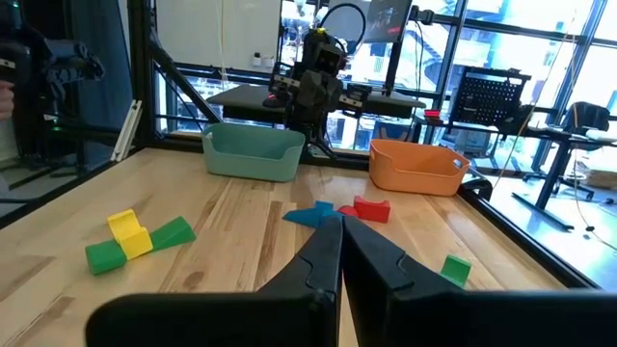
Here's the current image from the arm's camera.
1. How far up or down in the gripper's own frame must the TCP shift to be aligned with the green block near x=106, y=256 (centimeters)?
down: 13.9 centimeters
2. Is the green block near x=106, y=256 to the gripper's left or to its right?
left
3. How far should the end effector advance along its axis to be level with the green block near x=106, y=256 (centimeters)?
about 17.8 centimeters
